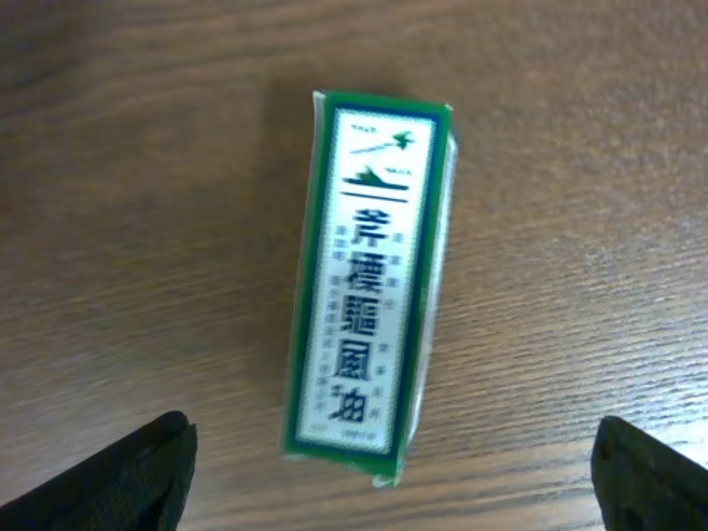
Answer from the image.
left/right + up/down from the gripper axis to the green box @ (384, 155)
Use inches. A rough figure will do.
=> Left 0 inches / up 2 inches.
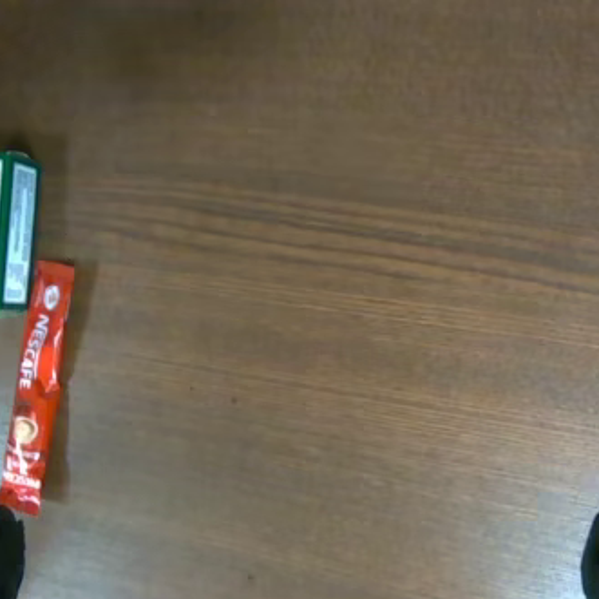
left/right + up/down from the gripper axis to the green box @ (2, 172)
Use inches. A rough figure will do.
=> Left 7 inches / up 0 inches.
